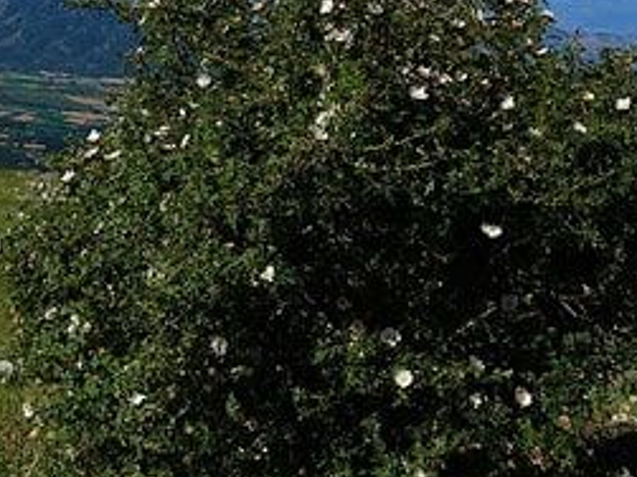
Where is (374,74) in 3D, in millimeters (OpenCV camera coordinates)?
(432, -1267, 10101)

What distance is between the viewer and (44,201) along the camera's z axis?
12084 mm

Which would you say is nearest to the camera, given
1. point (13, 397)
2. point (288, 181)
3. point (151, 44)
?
point (288, 181)

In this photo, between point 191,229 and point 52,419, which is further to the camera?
point 52,419

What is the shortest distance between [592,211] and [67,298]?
180 inches

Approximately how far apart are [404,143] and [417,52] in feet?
3.42

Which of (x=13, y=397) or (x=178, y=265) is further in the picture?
(x=13, y=397)

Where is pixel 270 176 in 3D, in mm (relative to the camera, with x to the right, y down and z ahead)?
(-344, -450, 9480)

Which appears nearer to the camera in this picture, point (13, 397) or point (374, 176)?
point (374, 176)

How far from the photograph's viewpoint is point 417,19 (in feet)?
34.7

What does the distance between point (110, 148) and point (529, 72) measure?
3.69 metres

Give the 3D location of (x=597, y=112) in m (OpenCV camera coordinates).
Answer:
(2.26, -1.01, 10.46)

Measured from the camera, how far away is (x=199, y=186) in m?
9.71

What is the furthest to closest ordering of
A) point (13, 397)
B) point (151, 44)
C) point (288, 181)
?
point (13, 397) → point (151, 44) → point (288, 181)

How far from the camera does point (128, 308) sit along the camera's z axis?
10476 mm

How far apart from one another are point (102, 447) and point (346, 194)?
11.0ft

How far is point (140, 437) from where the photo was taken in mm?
10343

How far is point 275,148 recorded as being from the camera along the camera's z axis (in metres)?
9.84

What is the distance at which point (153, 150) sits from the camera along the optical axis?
1063 centimetres

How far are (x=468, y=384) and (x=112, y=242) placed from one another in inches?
119

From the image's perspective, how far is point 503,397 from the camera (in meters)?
10.4

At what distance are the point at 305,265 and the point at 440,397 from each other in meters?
1.42

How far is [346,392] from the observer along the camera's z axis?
977 cm
